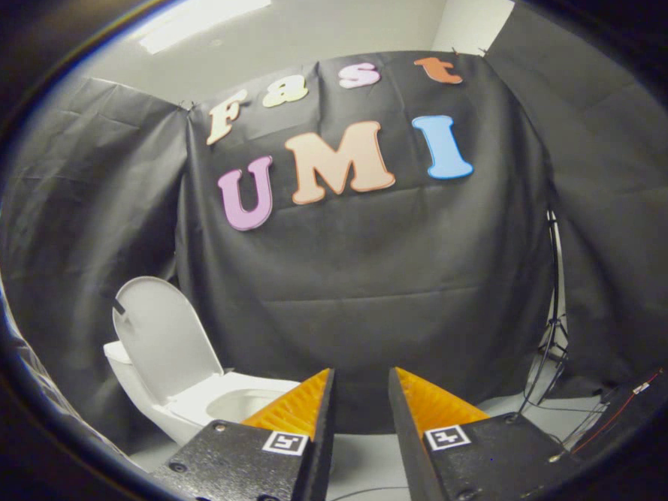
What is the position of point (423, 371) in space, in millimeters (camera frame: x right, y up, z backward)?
(314, -508, -735)

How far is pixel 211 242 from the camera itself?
103.9 centimetres

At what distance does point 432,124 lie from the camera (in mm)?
760

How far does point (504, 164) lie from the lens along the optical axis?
657 mm

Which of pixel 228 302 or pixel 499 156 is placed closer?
pixel 499 156

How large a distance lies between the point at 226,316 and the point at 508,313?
116.7 cm

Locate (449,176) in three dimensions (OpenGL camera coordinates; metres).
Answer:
(0.395, 0.303, -0.741)

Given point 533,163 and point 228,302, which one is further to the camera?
point 228,302

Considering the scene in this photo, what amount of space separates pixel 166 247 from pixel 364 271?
3.140 ft

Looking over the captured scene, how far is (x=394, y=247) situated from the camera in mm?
792

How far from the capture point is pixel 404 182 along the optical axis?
0.791m

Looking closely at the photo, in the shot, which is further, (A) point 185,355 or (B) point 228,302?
(B) point 228,302

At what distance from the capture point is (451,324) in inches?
28.14

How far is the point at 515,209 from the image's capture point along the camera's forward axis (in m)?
0.663

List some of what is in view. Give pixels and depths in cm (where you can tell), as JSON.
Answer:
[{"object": "cistern", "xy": [116, 354]}, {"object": "toilet", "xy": [176, 406]}, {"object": "black cloth wall", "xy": [365, 286], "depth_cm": 81.2}, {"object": "bowl", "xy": [245, 402], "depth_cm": 64.3}, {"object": "floor", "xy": [358, 451]}, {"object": "stand", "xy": [551, 342], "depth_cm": 55.8}]

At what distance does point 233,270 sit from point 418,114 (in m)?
1.074

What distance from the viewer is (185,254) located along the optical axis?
3.339ft

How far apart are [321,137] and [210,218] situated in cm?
66.1
